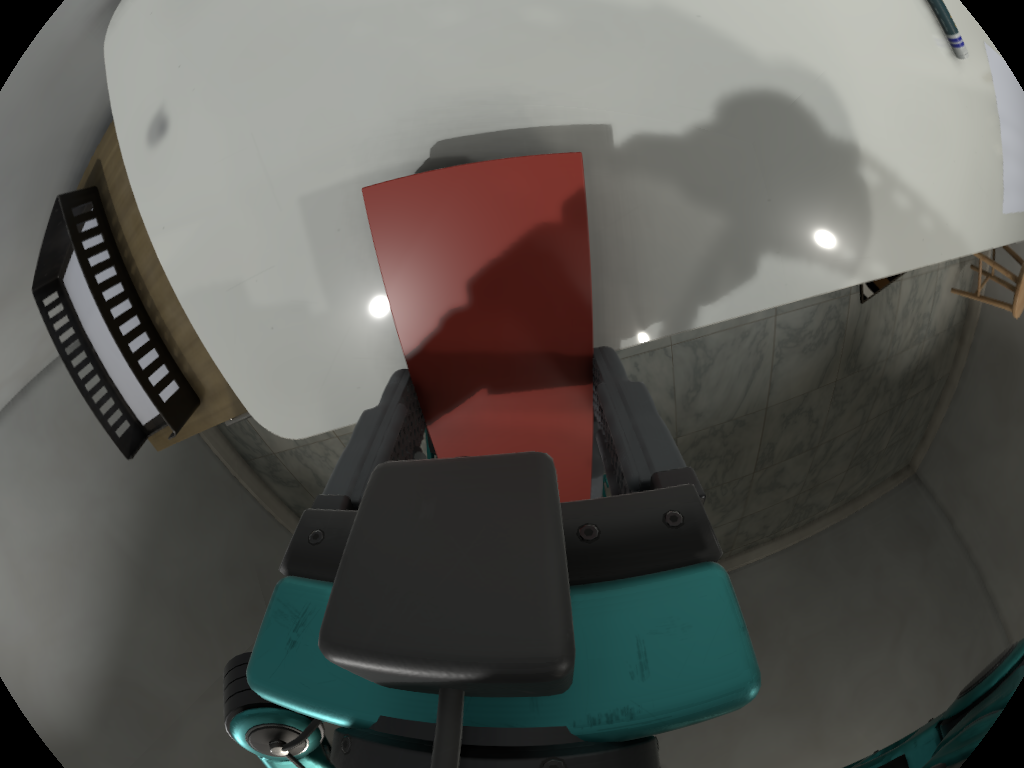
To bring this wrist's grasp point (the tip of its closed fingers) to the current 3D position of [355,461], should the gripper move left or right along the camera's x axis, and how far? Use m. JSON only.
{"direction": "left", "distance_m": 0.046}

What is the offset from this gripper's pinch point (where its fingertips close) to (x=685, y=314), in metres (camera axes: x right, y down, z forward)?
(0.098, -0.038, 0.018)

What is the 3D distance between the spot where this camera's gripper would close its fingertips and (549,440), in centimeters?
3.5

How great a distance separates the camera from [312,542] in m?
0.067

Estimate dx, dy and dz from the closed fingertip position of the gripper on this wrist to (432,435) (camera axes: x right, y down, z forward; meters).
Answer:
(-0.034, 0.024, 0.006)

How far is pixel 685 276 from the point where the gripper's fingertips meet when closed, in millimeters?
110

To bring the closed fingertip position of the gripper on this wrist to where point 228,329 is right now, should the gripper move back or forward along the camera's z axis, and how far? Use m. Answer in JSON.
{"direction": "forward", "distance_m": 0.022}

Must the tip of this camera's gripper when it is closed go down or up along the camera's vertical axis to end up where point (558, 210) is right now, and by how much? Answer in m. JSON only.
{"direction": "up", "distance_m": 0.059}

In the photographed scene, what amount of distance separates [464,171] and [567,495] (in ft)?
0.538

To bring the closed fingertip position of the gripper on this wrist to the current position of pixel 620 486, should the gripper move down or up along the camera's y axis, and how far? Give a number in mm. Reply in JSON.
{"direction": "down", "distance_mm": 33}

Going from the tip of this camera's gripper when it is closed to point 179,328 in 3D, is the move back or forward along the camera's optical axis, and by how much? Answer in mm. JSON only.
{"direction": "forward", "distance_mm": 119}

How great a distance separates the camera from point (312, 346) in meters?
0.189

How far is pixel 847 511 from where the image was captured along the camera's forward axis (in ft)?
5.155

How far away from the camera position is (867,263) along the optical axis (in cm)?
14.6

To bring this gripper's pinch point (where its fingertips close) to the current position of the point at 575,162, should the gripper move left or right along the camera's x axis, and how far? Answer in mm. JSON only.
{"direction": "right", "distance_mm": 24}

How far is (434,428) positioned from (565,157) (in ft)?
0.412

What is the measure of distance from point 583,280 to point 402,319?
70mm

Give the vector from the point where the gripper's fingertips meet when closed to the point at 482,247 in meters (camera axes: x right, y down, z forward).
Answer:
(-0.007, -0.048, -0.041)

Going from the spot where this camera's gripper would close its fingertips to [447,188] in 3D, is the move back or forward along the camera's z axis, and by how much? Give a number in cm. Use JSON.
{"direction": "back", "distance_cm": 5.2}

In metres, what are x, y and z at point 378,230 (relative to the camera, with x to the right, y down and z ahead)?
(-0.048, -0.055, 0.113)
